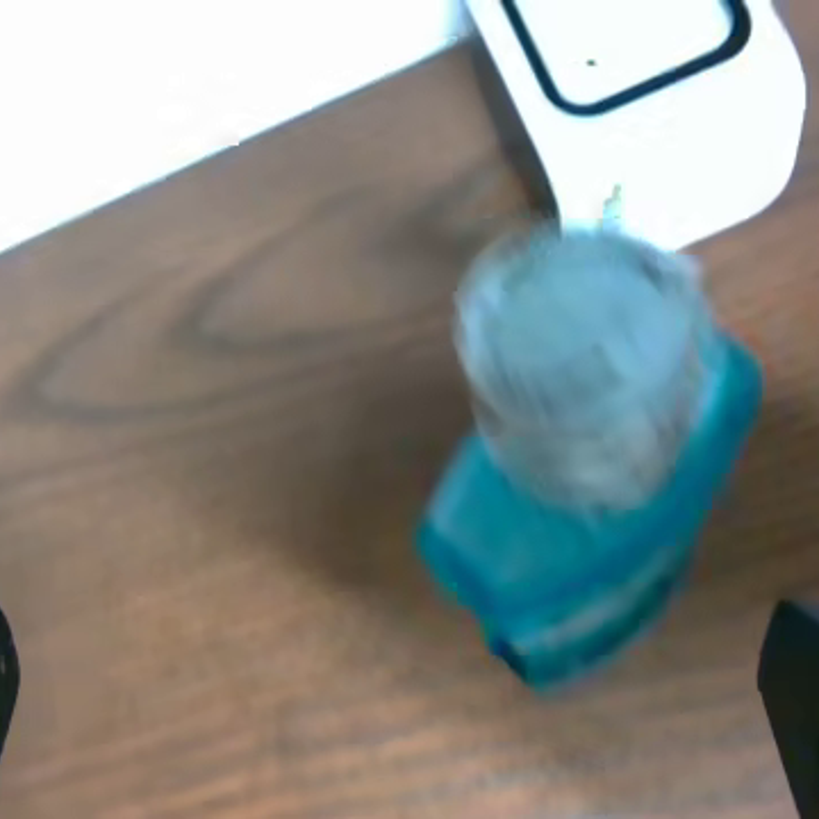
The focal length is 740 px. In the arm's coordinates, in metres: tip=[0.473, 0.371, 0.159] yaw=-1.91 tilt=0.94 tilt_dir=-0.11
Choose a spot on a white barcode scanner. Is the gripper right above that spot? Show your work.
White barcode scanner: at (644, 83)
Where the gripper would land: (530, 742)
Gap right in the picture ≈ 0.062 m
Gap up in the picture ≈ 0.191 m
Picture right, in the arm's axes = (cos(yaw), sin(yaw)) = (cos(-1.91), sin(-1.91)) = (-0.333, -0.943)
Picture up, in the arm's axes = (-sin(yaw), cos(yaw)) = (0.943, -0.333)
Move = gap right × picture right + gap up × picture up = 0.062 × (-0.333, -0.943) + 0.191 × (0.943, -0.333) = (0.159, -0.122) m
Target = tip + move = (0.473, 0.371) + (0.159, -0.122) = (0.632, 0.249) m
Length of the move = √(0.159² + (-0.122)²) = 0.200 m
Lined up (within 0.02 m)? 0.200 ≥ 0.02, so no
